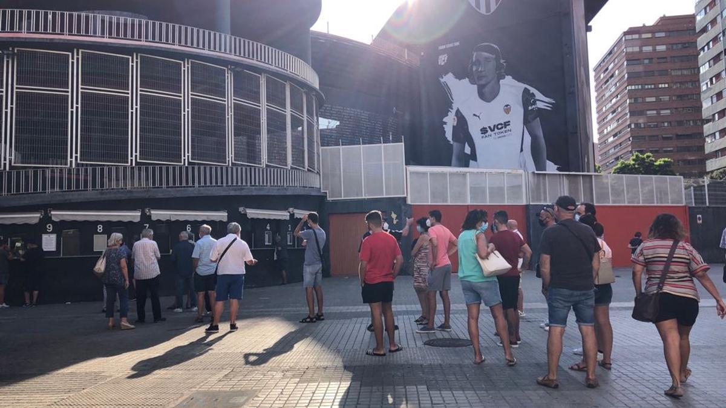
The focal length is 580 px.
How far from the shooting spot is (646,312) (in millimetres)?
5406

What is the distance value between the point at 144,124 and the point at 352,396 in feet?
47.7

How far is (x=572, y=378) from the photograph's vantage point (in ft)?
19.6

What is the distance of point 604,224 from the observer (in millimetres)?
27781

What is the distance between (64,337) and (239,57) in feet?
39.8

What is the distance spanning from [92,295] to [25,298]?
5.30 ft

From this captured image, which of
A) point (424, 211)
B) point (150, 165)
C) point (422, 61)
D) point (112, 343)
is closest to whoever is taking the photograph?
point (112, 343)

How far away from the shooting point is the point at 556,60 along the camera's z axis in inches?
1345

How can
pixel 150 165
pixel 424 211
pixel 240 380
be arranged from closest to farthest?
pixel 240 380, pixel 150 165, pixel 424 211

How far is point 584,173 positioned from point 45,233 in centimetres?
2360

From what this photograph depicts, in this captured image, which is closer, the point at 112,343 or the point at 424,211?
the point at 112,343

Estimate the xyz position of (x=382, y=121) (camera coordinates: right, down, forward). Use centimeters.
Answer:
(126, -533, 3747)

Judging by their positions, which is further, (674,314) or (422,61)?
(422,61)

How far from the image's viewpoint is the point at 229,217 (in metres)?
18.4

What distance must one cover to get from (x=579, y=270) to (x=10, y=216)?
14.9 m

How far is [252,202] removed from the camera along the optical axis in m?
19.2

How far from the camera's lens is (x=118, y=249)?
10.5m

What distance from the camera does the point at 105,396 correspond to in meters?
5.73

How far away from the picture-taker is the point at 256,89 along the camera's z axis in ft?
66.2

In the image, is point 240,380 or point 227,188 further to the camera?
point 227,188

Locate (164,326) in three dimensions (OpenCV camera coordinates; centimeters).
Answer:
(-363, 223, 1064)

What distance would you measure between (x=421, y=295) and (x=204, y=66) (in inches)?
501

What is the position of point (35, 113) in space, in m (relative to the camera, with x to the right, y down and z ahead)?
(-9.25, -2.55, 16.48)
